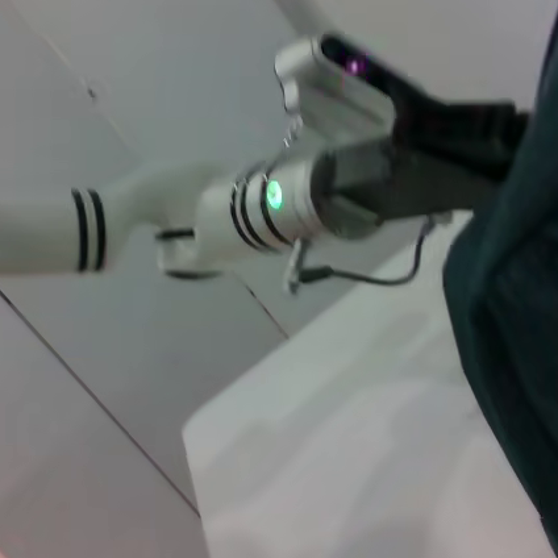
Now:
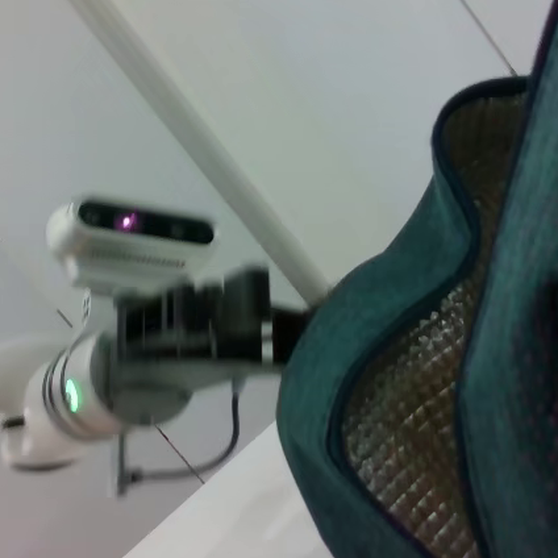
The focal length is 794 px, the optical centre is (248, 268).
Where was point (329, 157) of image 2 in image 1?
out of view
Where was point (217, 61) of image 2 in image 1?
out of view
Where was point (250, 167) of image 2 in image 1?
[347, 9]
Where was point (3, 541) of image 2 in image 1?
[101, 361]
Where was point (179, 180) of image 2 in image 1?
[273, 22]
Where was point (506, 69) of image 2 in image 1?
out of view
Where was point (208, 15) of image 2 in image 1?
out of view
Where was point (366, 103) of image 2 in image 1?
out of view
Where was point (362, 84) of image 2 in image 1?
out of view
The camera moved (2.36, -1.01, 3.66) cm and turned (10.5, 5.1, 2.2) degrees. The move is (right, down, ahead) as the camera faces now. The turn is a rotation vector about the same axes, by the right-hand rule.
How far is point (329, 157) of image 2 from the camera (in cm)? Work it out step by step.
In image 1: out of view, so can't triangulate
Estimated depth ≈ 97.6 cm
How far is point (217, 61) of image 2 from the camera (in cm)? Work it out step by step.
In image 1: out of view, so can't triangulate
Estimated depth ≈ 104.0 cm
